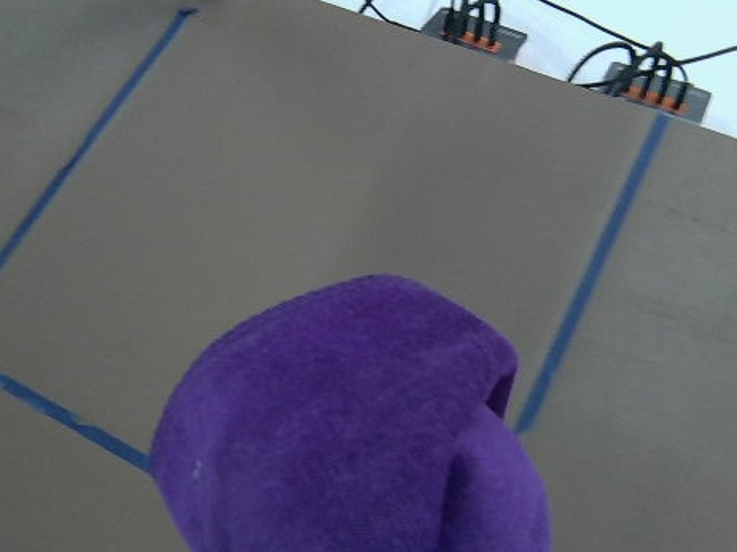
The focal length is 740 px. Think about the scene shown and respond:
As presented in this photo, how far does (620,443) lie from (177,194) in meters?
0.363

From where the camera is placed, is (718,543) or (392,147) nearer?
(718,543)

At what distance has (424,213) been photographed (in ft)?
1.780

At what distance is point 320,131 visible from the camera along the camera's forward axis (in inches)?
22.93

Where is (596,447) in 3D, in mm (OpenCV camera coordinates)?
(142, 107, 461)

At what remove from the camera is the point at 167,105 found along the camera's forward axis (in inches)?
23.85

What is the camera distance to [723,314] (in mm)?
493

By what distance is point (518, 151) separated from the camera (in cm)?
55.9

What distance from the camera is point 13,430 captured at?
49.5 centimetres

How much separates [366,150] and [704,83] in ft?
1.089

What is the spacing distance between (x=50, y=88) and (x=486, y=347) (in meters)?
0.568

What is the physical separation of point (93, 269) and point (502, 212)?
1.002 ft

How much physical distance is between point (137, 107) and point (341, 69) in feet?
0.563

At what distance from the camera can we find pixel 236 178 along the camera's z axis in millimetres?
570

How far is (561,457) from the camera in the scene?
1.509ft

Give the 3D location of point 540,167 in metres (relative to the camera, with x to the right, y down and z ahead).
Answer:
(0.128, -0.080, 0.552)

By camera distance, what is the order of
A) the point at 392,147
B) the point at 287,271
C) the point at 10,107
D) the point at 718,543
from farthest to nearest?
the point at 10,107 > the point at 392,147 > the point at 287,271 > the point at 718,543

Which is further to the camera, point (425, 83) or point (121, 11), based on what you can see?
point (121, 11)

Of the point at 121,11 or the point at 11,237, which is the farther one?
the point at 121,11

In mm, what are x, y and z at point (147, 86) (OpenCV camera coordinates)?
(-186, -159, 616)

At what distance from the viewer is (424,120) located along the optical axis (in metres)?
0.579

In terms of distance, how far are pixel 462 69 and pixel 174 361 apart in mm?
322

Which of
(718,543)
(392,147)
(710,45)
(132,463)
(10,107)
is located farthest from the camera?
(710,45)
